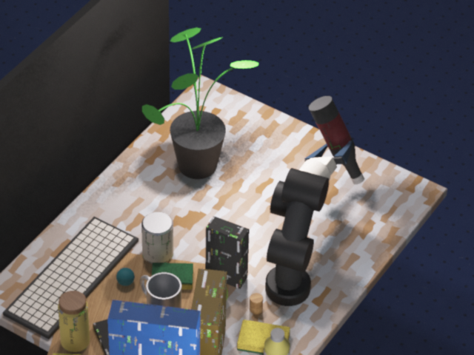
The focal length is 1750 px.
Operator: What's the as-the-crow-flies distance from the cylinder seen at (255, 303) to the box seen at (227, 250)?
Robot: Approx. 0.14 m.
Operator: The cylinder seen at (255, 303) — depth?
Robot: Approx. 3.98 m.
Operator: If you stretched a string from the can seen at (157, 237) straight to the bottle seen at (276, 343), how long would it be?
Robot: Approx. 0.42 m.
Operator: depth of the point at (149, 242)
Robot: Approx. 4.05 m.
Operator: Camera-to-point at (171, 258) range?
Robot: Approx. 4.11 m.
